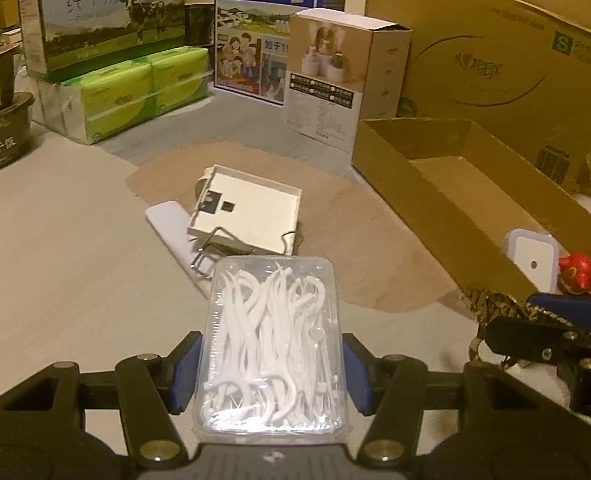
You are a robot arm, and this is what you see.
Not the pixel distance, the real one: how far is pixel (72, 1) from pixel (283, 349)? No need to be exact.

57 cm

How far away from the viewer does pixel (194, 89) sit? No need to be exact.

62 cm

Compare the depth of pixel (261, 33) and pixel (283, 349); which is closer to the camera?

Pixel (283, 349)

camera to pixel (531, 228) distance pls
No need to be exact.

44 cm

